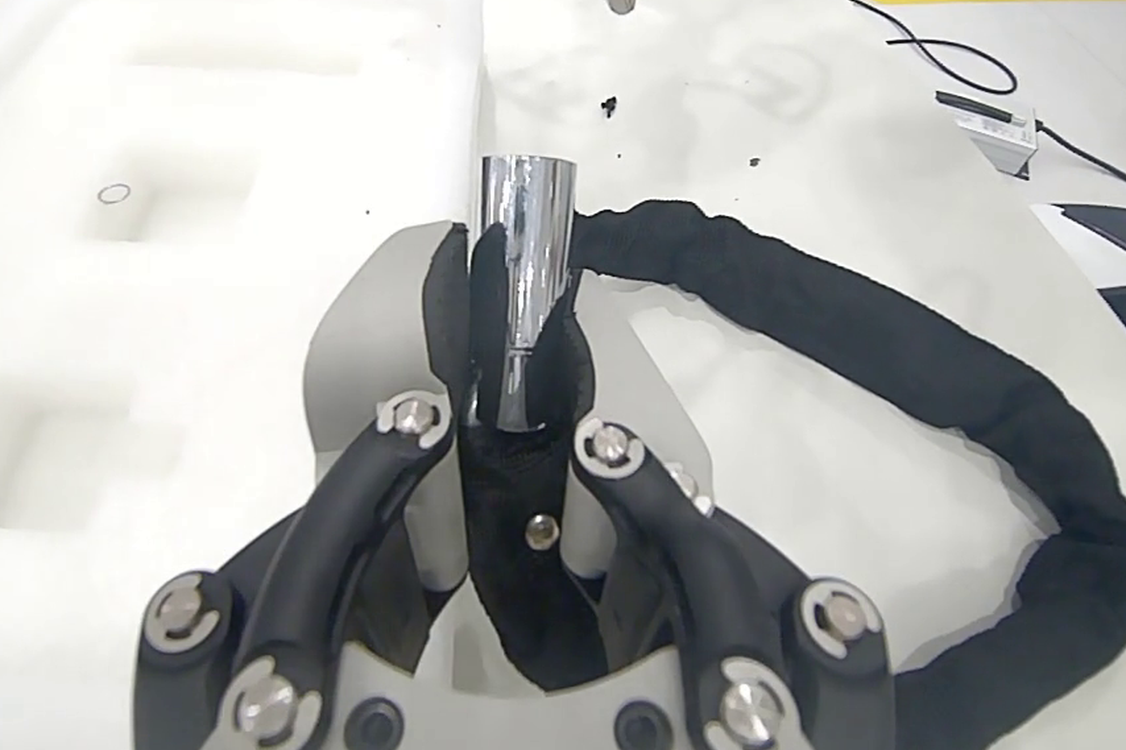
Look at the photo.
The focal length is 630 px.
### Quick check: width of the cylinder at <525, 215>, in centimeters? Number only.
1.9

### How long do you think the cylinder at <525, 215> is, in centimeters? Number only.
5.0

